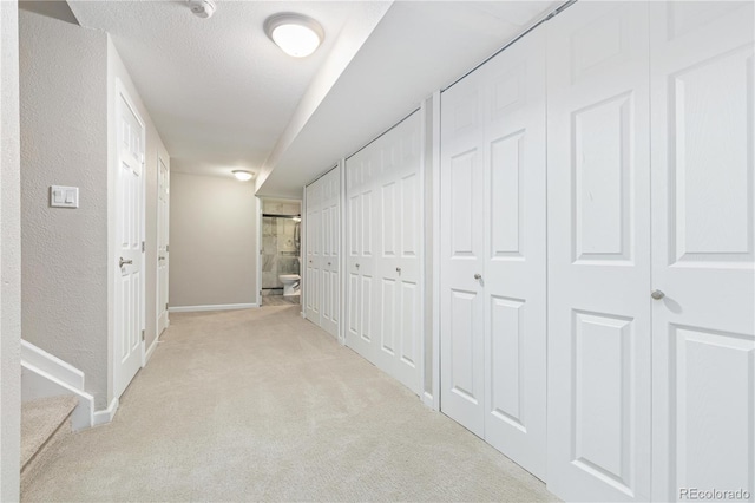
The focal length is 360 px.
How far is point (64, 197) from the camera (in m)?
1.967
